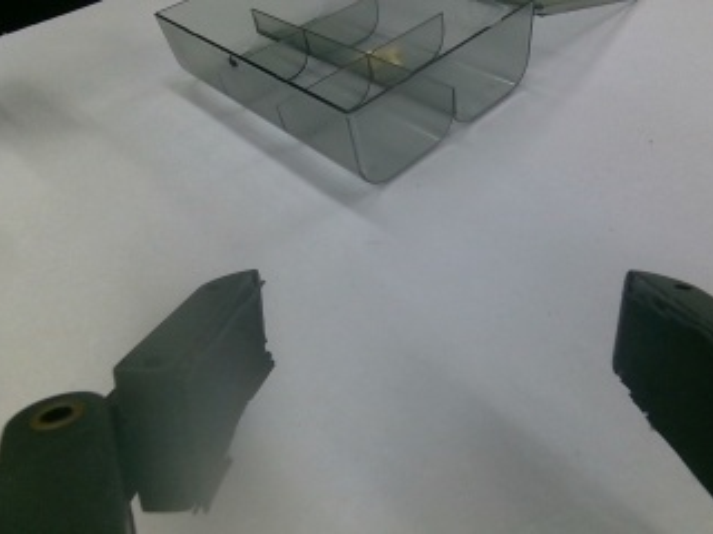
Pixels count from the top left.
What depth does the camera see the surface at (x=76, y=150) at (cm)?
About 29.3cm.
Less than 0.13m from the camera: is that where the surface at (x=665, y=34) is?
no
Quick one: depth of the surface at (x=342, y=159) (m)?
Roughly 0.217m.
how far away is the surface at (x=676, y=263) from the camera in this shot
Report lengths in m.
It's about 0.163m away.
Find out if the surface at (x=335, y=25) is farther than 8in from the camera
yes
